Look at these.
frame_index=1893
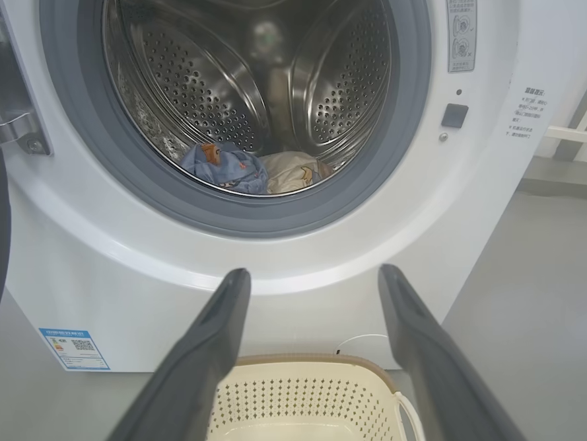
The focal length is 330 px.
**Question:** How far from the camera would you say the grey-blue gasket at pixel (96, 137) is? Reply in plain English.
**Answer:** The depth is 29.9 centimetres.

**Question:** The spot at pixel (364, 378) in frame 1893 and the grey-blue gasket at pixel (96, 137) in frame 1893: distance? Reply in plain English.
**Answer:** Around 41.1 centimetres.

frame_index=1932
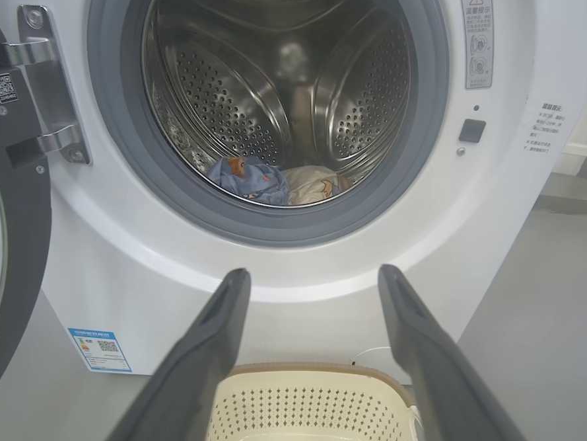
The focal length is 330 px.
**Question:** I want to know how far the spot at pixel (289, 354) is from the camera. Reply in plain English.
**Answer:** Estimated at 47.2 centimetres.

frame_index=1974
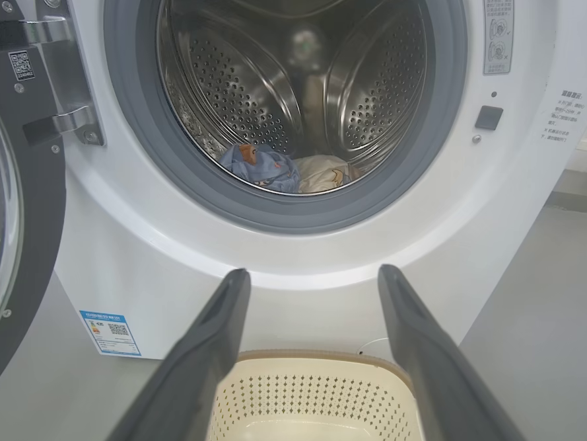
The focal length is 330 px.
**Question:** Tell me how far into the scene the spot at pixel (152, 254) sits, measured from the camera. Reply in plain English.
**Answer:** The spot at pixel (152, 254) sits about 39.3 centimetres away.

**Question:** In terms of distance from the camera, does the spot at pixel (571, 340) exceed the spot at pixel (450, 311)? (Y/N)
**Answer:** Y

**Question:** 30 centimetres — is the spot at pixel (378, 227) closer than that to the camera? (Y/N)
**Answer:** N

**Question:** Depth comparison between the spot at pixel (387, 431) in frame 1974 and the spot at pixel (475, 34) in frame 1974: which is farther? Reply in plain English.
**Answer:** The spot at pixel (387, 431) in frame 1974 is further.

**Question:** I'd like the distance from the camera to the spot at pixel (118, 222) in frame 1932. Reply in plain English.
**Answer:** The depth is 37.2 centimetres.

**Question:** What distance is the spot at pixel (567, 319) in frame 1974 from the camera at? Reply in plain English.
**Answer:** The spot at pixel (567, 319) in frame 1974 sits about 62.6 centimetres away.

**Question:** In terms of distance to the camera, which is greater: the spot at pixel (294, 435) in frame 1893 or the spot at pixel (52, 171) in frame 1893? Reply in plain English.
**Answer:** The spot at pixel (294, 435) in frame 1893 is further.

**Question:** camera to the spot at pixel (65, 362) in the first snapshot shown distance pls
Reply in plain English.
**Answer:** 48.6 centimetres or so.

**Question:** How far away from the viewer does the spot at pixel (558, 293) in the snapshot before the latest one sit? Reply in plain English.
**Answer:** Roughly 70.9 centimetres.

